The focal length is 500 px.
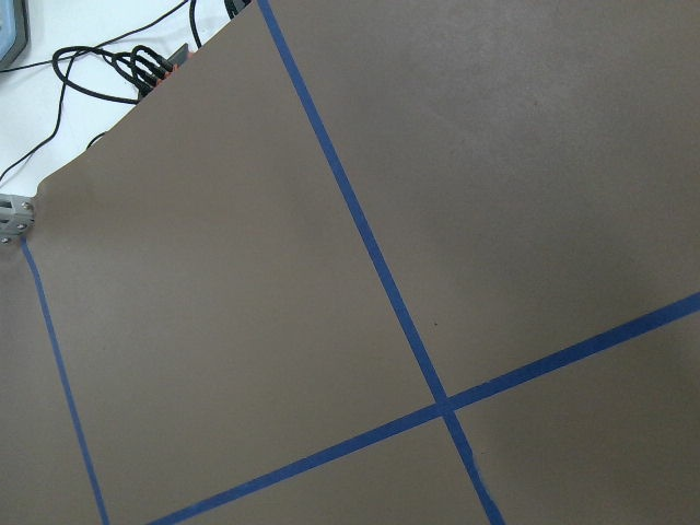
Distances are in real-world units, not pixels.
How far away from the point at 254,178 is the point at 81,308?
0.866 feet

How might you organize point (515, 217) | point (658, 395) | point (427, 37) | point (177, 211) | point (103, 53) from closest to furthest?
point (658, 395)
point (515, 217)
point (427, 37)
point (177, 211)
point (103, 53)

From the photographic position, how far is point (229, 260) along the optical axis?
1.544 feet

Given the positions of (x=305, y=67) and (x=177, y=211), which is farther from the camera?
(x=177, y=211)

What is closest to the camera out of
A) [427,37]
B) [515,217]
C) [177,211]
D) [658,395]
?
[658,395]

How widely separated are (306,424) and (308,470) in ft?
0.123

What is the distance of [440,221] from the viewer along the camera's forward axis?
383mm

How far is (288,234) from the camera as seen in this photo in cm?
44.3

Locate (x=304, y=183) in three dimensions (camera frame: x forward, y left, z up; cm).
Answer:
(43.9, 4.0, 6.7)

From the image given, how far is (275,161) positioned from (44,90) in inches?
21.92

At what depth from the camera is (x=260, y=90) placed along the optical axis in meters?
0.465

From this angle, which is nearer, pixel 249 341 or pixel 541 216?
pixel 541 216

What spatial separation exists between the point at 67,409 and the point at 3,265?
20.9cm

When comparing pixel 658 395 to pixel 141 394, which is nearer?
pixel 658 395

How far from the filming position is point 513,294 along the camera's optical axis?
14.02 inches

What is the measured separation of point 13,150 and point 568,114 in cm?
83.6

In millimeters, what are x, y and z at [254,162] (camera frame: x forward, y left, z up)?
(464, 88, 90)

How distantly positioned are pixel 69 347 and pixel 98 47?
1.451 feet

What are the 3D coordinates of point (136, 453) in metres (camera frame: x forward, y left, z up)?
(0.510, 0.217, -0.195)

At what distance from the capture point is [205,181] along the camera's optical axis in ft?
1.603

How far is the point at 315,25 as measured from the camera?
1.451 feet

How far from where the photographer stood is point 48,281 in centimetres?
58.7

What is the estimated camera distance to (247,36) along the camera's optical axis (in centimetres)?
47.5
